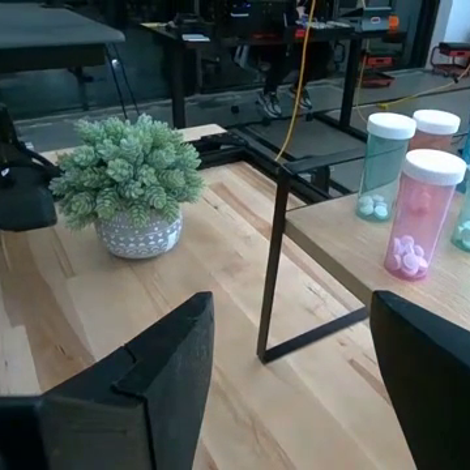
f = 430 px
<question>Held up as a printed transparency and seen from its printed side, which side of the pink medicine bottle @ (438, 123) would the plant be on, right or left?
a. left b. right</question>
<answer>a</answer>
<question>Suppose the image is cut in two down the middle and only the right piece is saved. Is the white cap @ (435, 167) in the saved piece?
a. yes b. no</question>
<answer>a</answer>
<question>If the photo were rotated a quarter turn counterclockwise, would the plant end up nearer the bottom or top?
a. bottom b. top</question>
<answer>a</answer>
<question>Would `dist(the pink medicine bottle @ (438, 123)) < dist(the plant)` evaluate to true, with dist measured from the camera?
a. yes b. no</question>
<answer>a</answer>
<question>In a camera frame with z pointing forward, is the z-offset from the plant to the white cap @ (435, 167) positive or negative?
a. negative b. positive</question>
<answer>a</answer>
